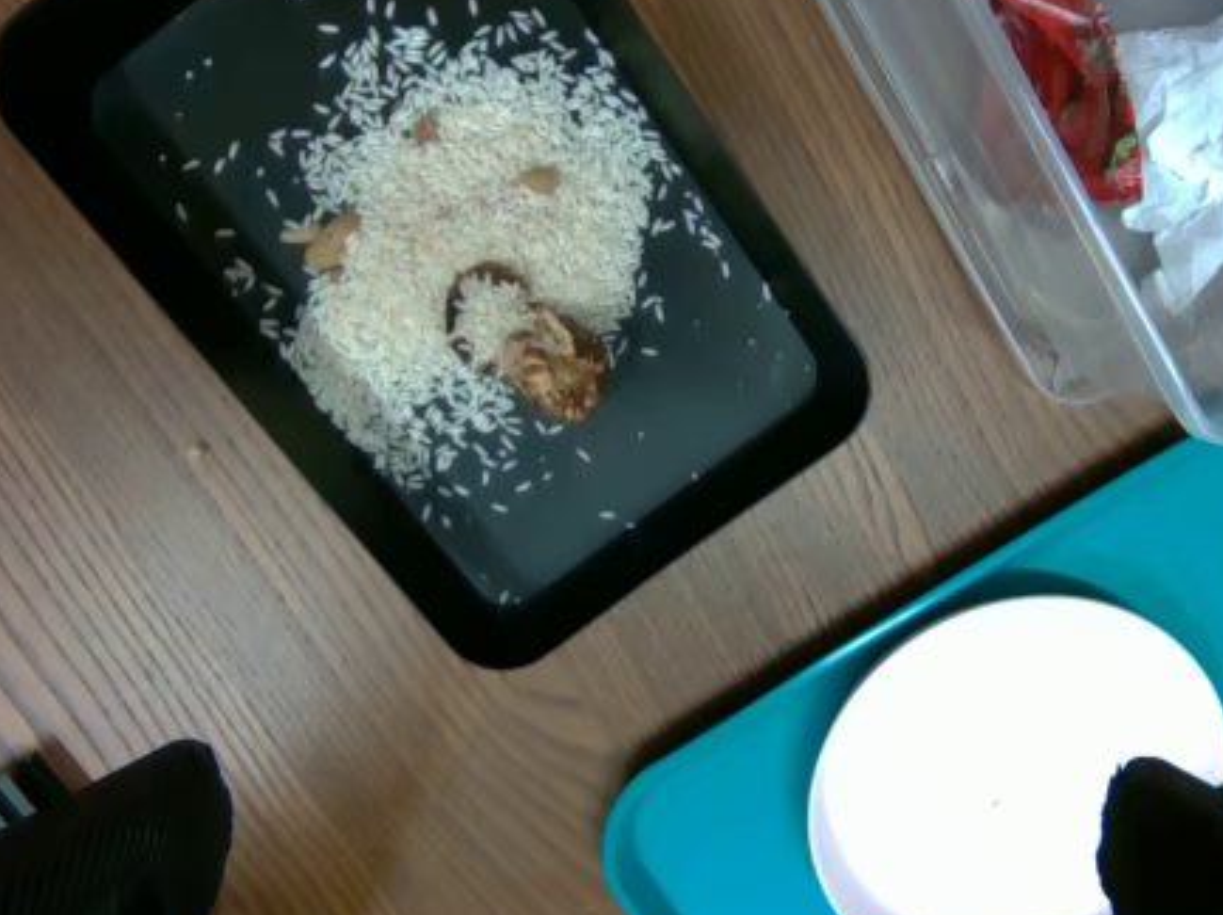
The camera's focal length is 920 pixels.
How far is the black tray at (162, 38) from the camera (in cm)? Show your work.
Physical span ≈ 20.0 cm
Edges: (225, 380), (658, 55)
Span in pixels = √((658 - 225)² + (380 - 55)²) = 541 px
Distance from the camera = focal length × physical span / span in pixels = 920 × 20.0 / 541 = 34.0 cm
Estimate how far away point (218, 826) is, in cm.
9.5
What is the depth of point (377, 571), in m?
0.370
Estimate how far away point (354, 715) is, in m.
0.382
